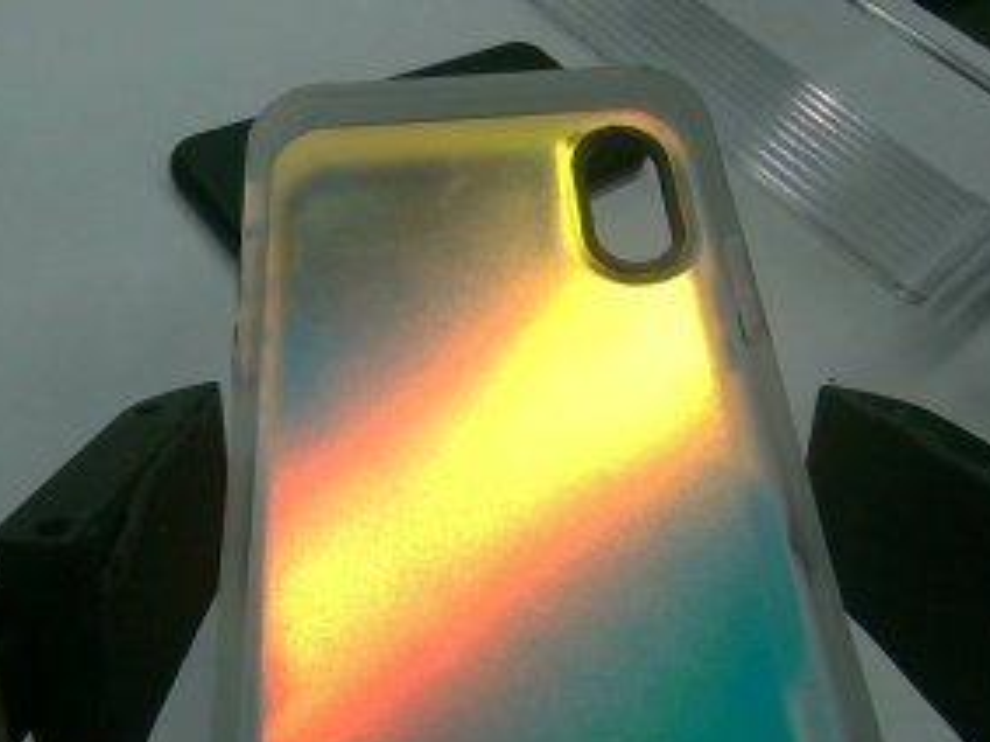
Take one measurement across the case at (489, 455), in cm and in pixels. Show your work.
True size ~ 6.5 cm
Endpoints: (232, 455), (799, 455)
Apparent size = 799 - 232 = 567 px
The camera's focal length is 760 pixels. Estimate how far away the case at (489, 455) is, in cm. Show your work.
Depth = focal length * true size / apparent size = 760 * 6.5 / 567 = 8.7 cm
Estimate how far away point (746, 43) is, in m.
0.359
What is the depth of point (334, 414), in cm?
9.1
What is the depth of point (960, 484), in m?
0.071
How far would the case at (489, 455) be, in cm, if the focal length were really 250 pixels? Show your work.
Depth = focal length * true size / apparent size = 250 * 6.5 / 567 = 2.9 cm
